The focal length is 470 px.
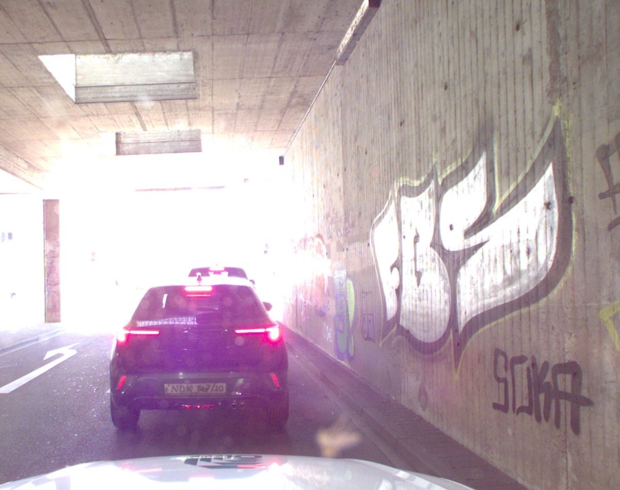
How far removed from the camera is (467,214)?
420 centimetres

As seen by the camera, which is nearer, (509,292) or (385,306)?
(509,292)

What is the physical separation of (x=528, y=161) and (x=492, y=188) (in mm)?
423

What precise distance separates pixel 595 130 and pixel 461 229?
1.48m

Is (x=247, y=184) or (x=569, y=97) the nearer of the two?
(x=569, y=97)

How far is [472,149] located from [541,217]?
98 centimetres

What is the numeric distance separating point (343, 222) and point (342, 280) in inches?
35.6

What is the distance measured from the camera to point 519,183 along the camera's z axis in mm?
3540

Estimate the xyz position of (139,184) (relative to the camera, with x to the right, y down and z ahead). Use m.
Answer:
(-6.04, -2.09, 15.92)

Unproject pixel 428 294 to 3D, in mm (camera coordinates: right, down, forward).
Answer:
(1074, 492, 4879)

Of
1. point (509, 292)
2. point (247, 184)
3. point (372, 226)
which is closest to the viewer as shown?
point (509, 292)

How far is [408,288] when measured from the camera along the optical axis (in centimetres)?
537

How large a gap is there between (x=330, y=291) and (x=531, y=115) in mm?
5527

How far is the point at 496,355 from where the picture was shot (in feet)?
12.4

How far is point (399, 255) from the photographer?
5.51m

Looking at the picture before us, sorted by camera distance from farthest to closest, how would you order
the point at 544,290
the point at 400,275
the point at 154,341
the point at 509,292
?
the point at 400,275
the point at 154,341
the point at 509,292
the point at 544,290

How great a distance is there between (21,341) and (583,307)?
10.6 metres

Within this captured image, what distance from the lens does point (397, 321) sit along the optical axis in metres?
5.68

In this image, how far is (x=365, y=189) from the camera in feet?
22.0

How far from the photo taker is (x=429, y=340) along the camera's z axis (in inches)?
189

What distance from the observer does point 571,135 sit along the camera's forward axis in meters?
3.10

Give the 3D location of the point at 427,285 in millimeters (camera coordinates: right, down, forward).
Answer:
(1069, 403, 4882)

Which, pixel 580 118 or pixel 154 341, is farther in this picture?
pixel 154 341
